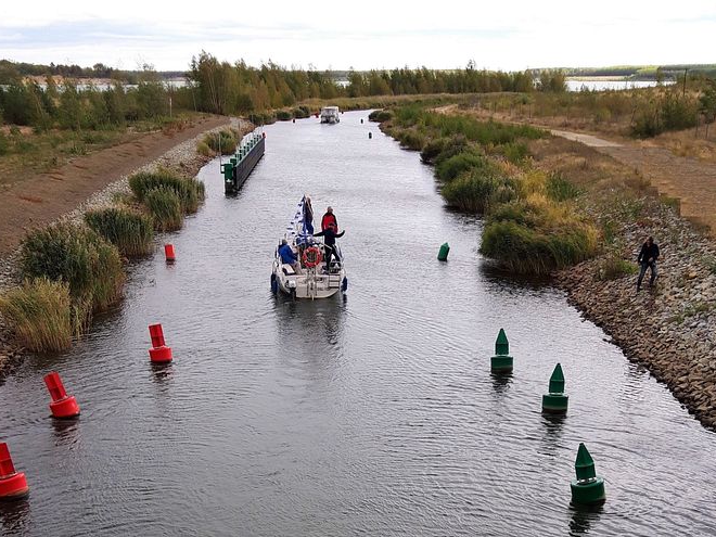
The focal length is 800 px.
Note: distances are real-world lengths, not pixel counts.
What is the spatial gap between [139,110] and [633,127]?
45.3m

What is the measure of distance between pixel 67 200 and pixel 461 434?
2590 cm

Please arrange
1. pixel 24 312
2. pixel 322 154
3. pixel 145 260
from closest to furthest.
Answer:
1. pixel 24 312
2. pixel 145 260
3. pixel 322 154

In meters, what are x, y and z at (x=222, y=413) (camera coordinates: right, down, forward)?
(-2.75, 2.96, 16.32)

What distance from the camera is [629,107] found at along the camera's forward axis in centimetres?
7043

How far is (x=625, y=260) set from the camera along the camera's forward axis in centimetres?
2544

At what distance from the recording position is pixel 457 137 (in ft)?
184

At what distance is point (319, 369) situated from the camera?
1889 centimetres

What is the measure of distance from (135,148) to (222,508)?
45556mm

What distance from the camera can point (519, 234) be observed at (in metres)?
27.8

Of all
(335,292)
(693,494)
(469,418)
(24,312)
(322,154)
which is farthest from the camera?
(322,154)

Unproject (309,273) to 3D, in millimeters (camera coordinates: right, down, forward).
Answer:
(-1416, 159, 23554)

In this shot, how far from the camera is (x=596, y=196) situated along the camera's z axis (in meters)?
34.3

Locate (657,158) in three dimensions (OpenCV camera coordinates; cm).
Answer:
(1634, -597, 4418)

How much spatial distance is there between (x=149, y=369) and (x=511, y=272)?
13.8 meters

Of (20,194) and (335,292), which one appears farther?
(20,194)

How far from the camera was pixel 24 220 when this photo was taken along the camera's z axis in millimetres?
30405

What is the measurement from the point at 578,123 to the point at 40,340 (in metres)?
57.1

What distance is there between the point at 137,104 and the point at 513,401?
222 feet

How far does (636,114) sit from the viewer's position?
6210 centimetres

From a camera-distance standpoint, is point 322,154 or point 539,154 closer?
point 539,154

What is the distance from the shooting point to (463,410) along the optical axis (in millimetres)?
16579

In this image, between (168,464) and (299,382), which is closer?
(168,464)
